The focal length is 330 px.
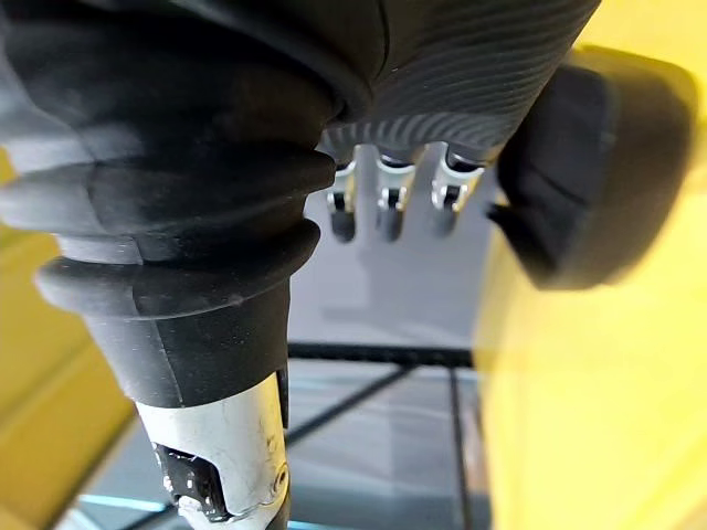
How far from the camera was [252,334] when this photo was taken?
7.6 cm

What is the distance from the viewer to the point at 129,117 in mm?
44

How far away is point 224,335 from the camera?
0.073 meters

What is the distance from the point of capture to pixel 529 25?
0.219 feet

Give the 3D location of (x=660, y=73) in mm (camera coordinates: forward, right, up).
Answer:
(181, 176, 114)

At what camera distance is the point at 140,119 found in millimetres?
45

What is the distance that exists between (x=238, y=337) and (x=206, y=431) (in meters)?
0.027

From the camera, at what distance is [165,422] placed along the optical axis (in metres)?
0.079

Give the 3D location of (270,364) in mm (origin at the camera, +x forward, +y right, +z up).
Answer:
(84, -19, -22)

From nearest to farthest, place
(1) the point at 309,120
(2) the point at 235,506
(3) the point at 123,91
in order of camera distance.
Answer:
1. (3) the point at 123,91
2. (1) the point at 309,120
3. (2) the point at 235,506

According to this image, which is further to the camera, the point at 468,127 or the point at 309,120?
the point at 468,127

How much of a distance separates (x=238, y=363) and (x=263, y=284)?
23mm

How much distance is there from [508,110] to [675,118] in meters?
0.166

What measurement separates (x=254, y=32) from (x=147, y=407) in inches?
3.16

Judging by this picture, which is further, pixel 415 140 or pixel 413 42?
pixel 415 140

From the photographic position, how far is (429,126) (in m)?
0.100

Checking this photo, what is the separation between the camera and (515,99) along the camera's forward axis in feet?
0.289

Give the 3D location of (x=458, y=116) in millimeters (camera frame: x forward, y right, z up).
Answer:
(95, 33, 46)

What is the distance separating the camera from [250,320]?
74 millimetres

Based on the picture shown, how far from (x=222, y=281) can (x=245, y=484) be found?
63 mm

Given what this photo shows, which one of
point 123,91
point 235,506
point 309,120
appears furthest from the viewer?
point 235,506

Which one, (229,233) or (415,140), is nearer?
(229,233)
